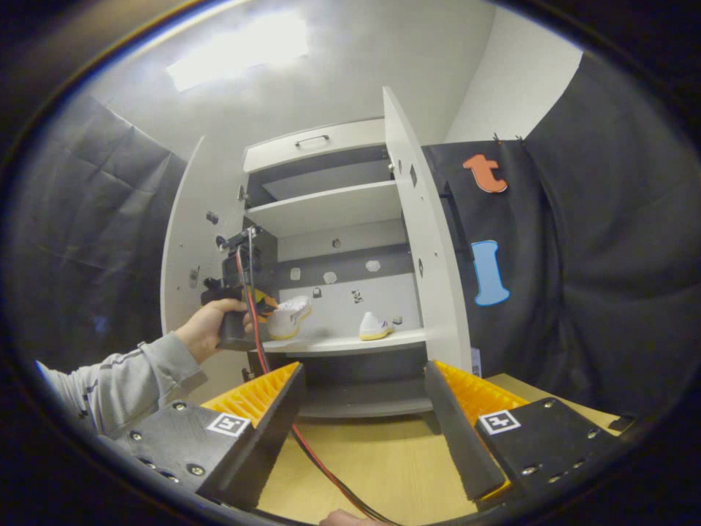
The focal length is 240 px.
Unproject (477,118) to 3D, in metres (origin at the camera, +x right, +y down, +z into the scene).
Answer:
(1.007, -1.351, 1.341)

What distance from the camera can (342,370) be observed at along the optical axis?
0.756 m

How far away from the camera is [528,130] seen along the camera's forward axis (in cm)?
82.8

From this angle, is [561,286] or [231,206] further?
[561,286]

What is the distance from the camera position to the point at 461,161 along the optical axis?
1.027m

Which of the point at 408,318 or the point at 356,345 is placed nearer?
the point at 356,345

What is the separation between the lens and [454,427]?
0.073 m

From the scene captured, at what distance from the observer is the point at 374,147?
655 mm

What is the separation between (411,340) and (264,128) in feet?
7.320

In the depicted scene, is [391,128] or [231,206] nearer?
[391,128]

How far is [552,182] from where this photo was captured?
2.495ft

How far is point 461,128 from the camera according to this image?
1.680 m

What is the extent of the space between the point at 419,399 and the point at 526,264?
83.0 cm

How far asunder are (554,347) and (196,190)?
1.516m

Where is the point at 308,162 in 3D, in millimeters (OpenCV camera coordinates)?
(-142, -375, 696)

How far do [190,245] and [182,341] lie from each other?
0.847ft

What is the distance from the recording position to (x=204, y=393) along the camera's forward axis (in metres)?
0.330

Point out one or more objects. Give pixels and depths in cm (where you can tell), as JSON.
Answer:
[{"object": "handle", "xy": [311, 139], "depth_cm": 66.5}, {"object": "light wooden tabletop", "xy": [378, 460]}, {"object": "cabinet", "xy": [327, 208], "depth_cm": 73.3}, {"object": "held sneaker", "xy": [289, 315]}, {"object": "grey sleeve", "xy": [123, 380]}]
